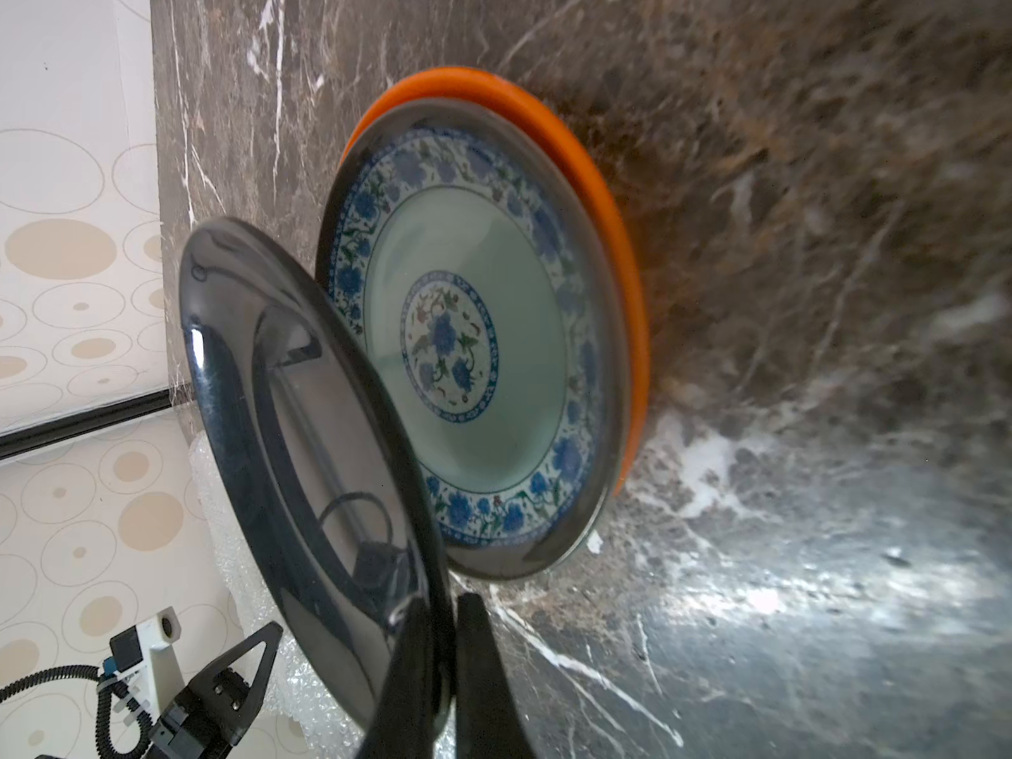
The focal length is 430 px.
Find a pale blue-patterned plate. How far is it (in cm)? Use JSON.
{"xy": [461, 270], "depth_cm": 14.5}
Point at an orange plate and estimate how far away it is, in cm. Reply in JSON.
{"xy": [456, 83], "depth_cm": 11.2}
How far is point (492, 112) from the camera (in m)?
0.11
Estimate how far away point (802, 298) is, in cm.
8.7
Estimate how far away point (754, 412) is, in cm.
10.0
